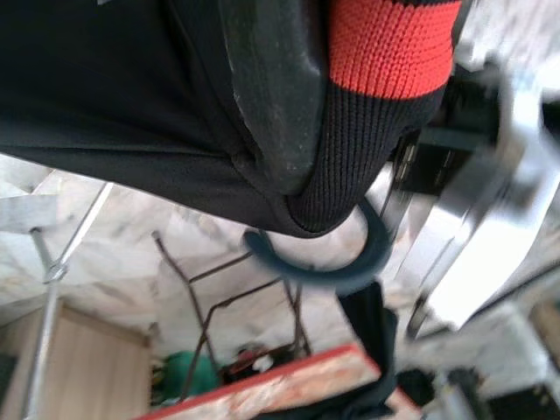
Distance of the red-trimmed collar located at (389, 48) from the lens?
Approximately 58 mm.

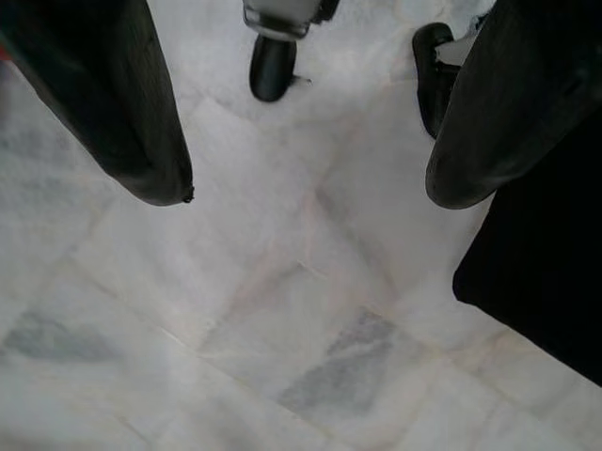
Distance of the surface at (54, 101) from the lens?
Approximately 68 mm.

